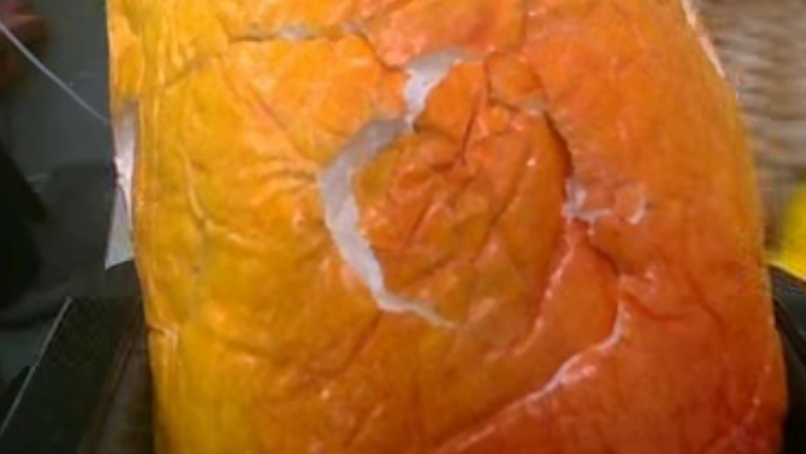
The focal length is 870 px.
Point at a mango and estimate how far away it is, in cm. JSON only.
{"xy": [439, 235], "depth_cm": 5.8}
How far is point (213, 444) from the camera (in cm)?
6.2
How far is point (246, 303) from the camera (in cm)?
6.0
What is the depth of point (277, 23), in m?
0.061
